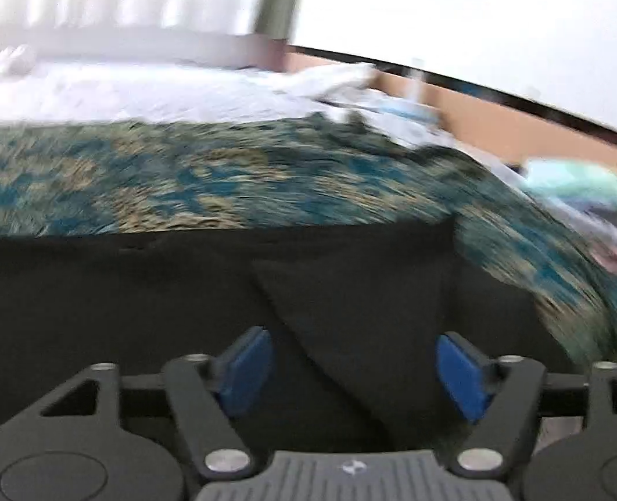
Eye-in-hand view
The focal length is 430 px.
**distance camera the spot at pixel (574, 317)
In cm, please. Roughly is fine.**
About 28 cm

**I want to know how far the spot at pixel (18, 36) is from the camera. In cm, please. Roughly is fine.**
About 123 cm

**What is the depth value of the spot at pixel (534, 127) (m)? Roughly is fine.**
About 0.77 m

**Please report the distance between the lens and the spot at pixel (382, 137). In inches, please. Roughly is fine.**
About 24 in

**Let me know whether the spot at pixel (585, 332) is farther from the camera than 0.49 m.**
No

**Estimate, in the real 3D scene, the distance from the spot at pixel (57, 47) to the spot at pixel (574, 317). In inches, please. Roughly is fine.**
About 70 in

